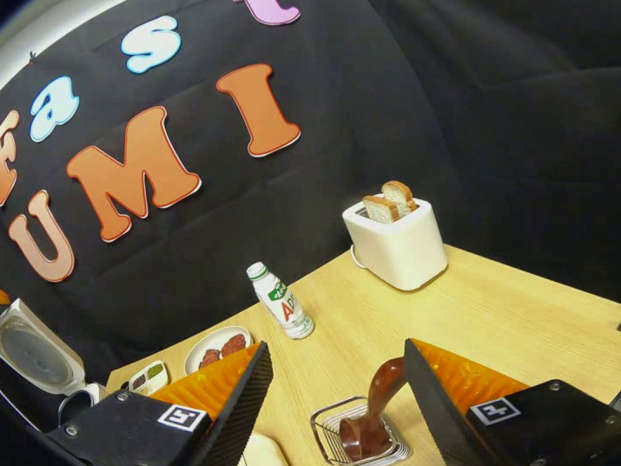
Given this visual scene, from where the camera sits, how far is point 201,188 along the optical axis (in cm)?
67.8

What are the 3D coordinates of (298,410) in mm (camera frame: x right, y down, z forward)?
(-25, 311, 350)

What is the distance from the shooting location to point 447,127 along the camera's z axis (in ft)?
2.51

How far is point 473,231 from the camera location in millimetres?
881

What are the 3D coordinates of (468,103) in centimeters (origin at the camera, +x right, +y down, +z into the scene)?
(46.4, -43.5, 65.0)

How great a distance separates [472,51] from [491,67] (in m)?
0.08

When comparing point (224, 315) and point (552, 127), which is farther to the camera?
point (224, 315)

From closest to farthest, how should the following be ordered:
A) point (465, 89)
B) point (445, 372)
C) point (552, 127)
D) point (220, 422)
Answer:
point (220, 422)
point (445, 372)
point (552, 127)
point (465, 89)

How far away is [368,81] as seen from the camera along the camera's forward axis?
0.72 m

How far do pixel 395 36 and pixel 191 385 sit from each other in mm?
1074

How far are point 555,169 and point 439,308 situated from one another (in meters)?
0.56

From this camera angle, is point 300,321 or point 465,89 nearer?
point 300,321

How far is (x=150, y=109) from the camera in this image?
0.58 m

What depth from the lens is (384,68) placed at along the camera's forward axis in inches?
28.23

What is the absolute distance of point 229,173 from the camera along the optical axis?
689mm

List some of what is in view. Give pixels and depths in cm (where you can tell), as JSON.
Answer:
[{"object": "small plate", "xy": [216, 343], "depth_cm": 60.5}, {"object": "dark brown wooden spoon", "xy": [373, 413]}, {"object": "white toaster", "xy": [398, 243], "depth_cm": 44.7}, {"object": "green label", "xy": [277, 290], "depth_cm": 48.1}]

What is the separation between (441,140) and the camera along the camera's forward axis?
2.730 ft

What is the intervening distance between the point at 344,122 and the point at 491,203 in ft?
1.82
